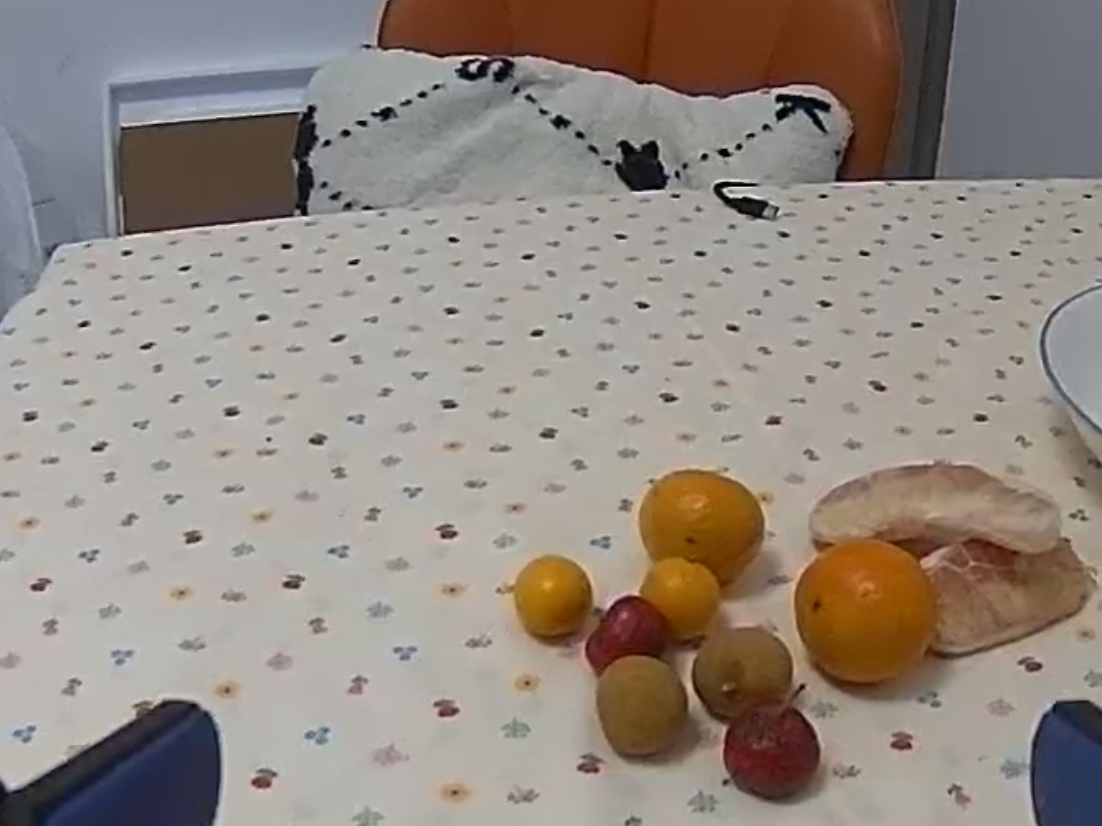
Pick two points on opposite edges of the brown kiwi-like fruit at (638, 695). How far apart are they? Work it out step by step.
Real span ≈ 2.8 cm
Edge pixels: (629, 656), (654, 755)
Span in the image = √((654 - 629)² + (755 - 656)²) = 102 px
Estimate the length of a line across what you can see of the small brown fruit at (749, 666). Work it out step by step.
Real span ≈ 2.8 cm
Edge pixels: (693, 686), (789, 652)
Span in the image = √((789 - 693)² + (686 - 652)²) = 102 px
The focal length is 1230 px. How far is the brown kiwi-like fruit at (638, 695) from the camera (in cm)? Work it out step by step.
Depth = focal length × real span / span in the image = 1230 × 2.8 / 102 = 33.8 cm
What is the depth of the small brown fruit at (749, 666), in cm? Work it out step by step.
Depth = focal length × real span / span in the image = 1230 × 2.8 / 102 = 33.8 cm
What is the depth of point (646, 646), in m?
0.343
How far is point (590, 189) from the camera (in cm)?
100.5
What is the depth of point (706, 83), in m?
1.101
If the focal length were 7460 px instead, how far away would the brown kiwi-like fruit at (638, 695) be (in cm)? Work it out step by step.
Depth = focal length × real span / span in the image = 7460 × 2.8 / 102 = 204.8 cm
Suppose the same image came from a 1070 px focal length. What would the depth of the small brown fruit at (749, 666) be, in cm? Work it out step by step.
Depth = focal length × real span / span in the image = 1070 × 2.8 / 102 = 29.4 cm
